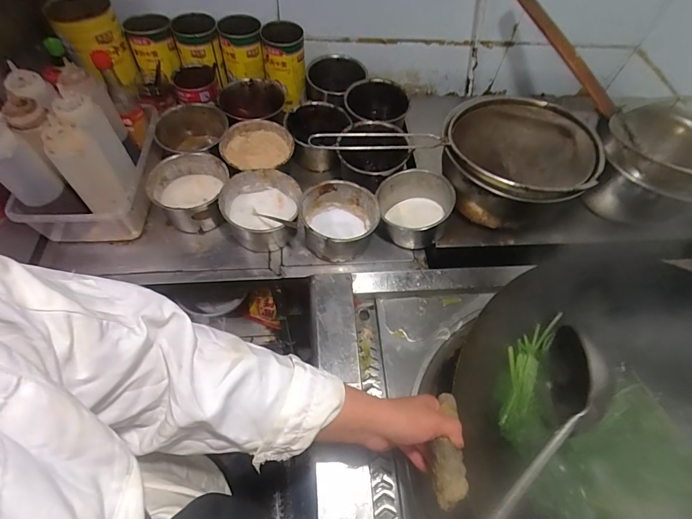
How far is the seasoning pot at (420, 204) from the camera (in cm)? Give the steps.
Edge pixels: (415, 169), (415, 250)
Real span ≈ 16.7 cm
Apparent span = 250 - 169 = 81 px
Focal length ≈ 380 px
Distance from the camera = focal length · real span / apparent span = 380 · 16.7 / 81 = 78.3 cm
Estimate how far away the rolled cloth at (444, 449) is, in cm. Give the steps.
Edge pixels: (438, 397), (453, 507)
Real span ≈ 12.8 cm
Apparent span = √((453 - 438)² + (507 - 397)²) = 111 px
Distance from the camera = focal length · real span / apparent span = 380 · 12.8 / 111 = 43.8 cm
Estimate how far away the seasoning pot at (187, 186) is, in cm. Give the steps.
Edge pixels: (147, 179), (229, 178)
Real span ≈ 16.8 cm
Apparent span = √((229 - 147)² + (179 - 178)²) = 82 px
Distance from the camera = focal length · real span / apparent span = 380 · 16.8 / 82 = 77.9 cm
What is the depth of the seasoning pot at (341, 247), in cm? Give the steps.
Edge pixels: (339, 180), (339, 263)
Real span ≈ 16.6 cm
Apparent span = 263 - 180 = 83 px
Distance from the camera = focal length · real span / apparent span = 380 · 16.6 / 83 = 76.0 cm
